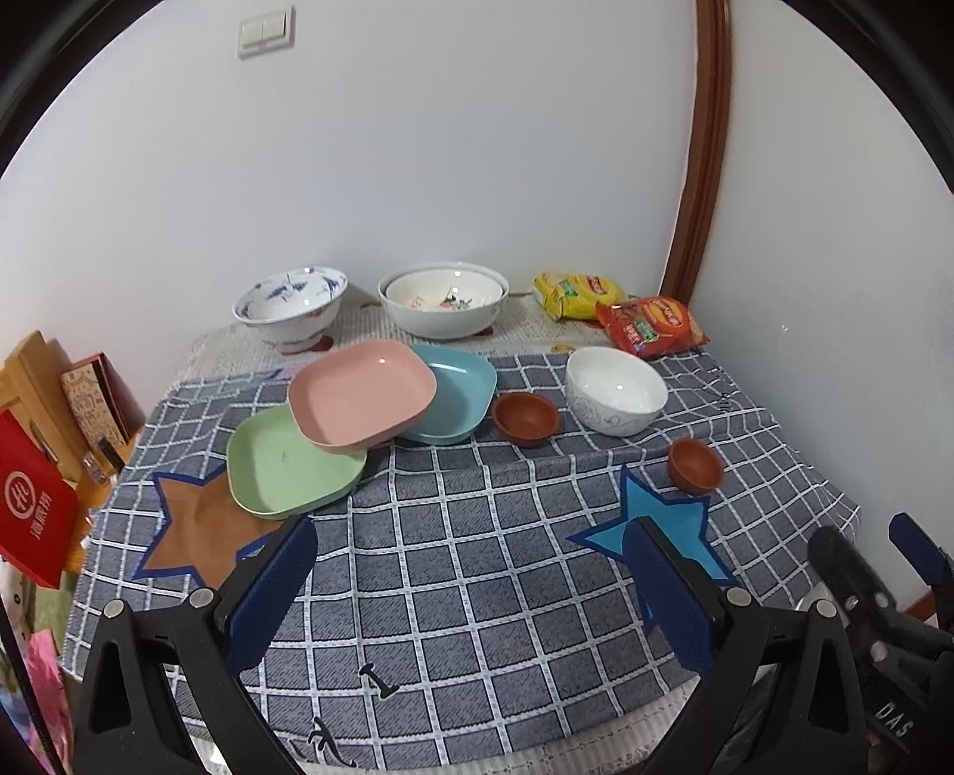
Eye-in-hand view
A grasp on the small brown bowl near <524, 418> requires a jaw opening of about seven centimetres.
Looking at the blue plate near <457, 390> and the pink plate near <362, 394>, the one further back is the blue plate.
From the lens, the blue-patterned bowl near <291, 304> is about fifty-four centimetres away.
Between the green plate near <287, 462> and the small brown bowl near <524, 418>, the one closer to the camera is the green plate.
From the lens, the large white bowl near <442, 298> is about sixty centimetres away.
